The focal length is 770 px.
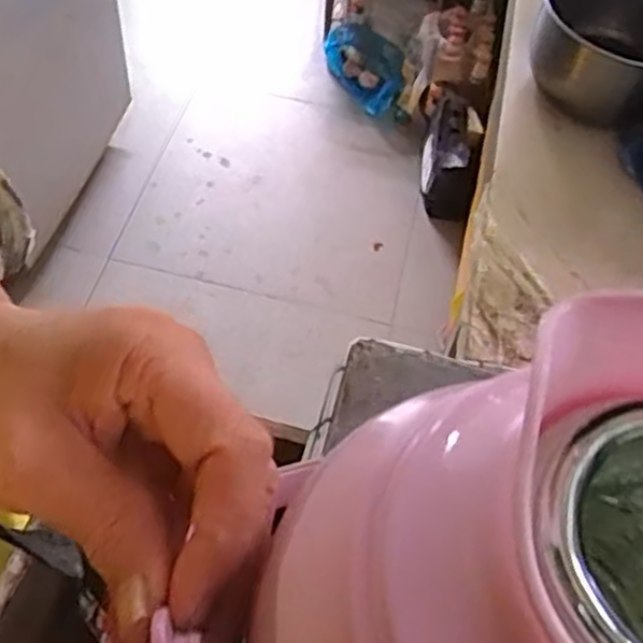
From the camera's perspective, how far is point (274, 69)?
83.30 inches

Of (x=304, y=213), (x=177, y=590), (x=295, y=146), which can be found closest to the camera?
(x=177, y=590)

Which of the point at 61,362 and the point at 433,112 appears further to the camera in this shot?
the point at 433,112

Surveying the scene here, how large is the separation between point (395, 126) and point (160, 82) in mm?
834

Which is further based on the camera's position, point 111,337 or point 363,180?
point 363,180

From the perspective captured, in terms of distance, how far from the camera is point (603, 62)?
0.693m

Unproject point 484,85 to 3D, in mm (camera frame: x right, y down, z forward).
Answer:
(378, -548, 1763)

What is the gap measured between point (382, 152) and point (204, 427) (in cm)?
178.5

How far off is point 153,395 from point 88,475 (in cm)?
3.0

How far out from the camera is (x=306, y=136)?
2.019 meters

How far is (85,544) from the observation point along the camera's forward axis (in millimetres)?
212

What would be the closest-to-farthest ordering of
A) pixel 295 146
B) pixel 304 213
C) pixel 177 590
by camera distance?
pixel 177 590 < pixel 304 213 < pixel 295 146

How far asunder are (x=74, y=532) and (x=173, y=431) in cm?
4.1

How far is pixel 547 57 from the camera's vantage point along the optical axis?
2.386 feet

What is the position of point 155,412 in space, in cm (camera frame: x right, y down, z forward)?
(-4.4, 2.4, 20.7)

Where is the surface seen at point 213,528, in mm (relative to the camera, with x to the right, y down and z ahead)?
(-27, 52, 198)

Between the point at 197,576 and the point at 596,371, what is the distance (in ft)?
0.363

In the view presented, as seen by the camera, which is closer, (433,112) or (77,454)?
(77,454)

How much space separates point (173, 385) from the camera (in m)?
0.206

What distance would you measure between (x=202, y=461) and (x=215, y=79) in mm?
2194

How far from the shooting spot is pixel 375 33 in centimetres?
207.8

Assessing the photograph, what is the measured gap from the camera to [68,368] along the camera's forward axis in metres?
0.215

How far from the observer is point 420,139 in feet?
6.101
